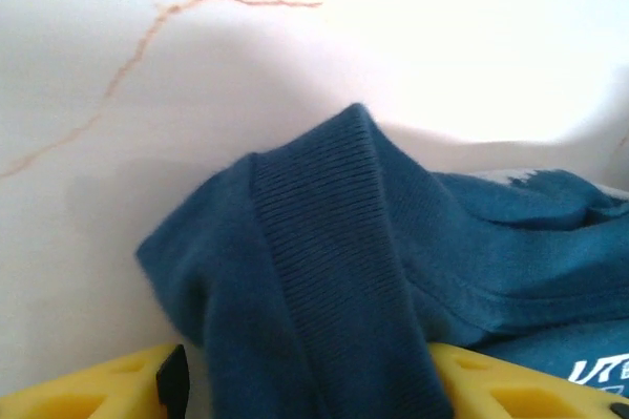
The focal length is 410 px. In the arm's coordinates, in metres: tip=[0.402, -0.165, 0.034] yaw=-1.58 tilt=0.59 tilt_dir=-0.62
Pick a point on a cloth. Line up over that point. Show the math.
Cloth: pixel (327, 256)
Spot straight below the gripper: (300, 365)
Gap right in the image ≈ -0.002 m
Gap up in the image ≈ 0.027 m
Image right, in the arm's axes = (cos(yaw), sin(yaw)) = (cos(-1.58), sin(-1.58)) = (-0.009, -1.000)
Image up, in the arm's axes = (-sin(yaw), cos(yaw)) = (1.000, -0.009)
Move = gap right * image right + gap up * image up = -0.002 * (-0.009, -1.000) + 0.027 * (1.000, -0.009) = (0.027, 0.002) m
Goal = tip + move = (0.402, -0.165) + (0.027, 0.002) = (0.429, -0.163) m
Length of the move = sqrt(0.027^2 + 0.002^2) = 0.027 m
Lined up before moving (within 0.02 m)? 0.027 >= 0.02, so no
